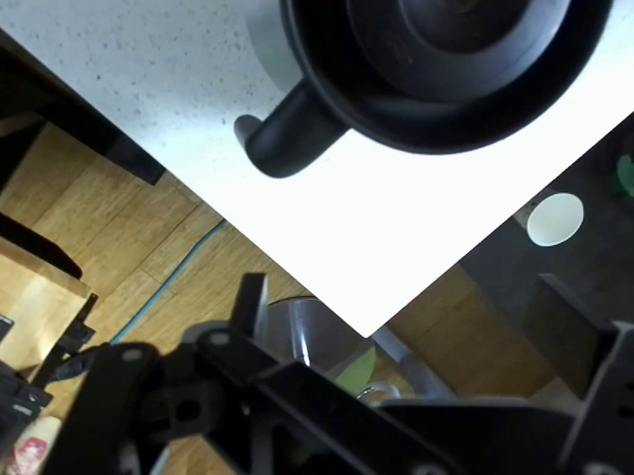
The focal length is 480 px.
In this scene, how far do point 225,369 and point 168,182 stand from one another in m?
1.23

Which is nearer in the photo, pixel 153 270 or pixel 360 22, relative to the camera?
pixel 360 22

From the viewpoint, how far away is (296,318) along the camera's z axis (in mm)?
1474

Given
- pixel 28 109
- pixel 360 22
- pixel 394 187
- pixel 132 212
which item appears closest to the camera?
pixel 360 22

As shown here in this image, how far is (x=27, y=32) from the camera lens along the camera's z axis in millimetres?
312

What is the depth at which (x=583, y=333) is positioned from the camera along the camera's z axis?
13.1 cm

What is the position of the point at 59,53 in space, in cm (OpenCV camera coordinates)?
(-17.2, -12.3, 32.0)

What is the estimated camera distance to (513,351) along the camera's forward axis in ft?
5.25

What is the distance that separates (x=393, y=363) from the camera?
1.52m

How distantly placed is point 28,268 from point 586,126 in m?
0.54

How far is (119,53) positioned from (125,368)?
28.8cm

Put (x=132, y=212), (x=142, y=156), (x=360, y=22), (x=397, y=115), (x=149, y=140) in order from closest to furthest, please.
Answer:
(x=360, y=22) < (x=397, y=115) < (x=149, y=140) < (x=142, y=156) < (x=132, y=212)

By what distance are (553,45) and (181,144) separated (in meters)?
0.25

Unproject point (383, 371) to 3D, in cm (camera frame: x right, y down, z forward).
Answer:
(21.3, 43.4, 156.7)

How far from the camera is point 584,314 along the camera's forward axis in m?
0.13

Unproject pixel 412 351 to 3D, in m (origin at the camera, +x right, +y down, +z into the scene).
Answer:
(0.300, 0.360, 1.534)

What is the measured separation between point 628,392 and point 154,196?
4.200 feet

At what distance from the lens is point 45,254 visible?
1.772 feet

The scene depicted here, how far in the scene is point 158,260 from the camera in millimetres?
1343

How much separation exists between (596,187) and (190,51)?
2.377 feet

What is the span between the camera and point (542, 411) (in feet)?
0.31

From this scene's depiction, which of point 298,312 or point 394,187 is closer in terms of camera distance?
point 394,187

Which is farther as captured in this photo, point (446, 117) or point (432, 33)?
point (446, 117)
